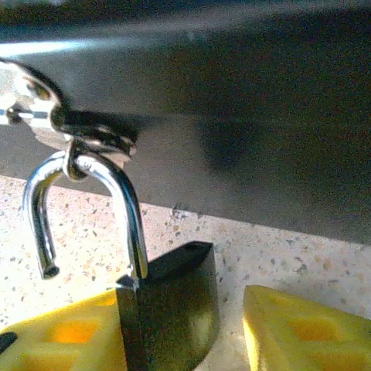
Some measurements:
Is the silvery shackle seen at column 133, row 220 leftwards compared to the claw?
Yes
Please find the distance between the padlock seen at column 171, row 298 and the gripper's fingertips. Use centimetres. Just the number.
2.1
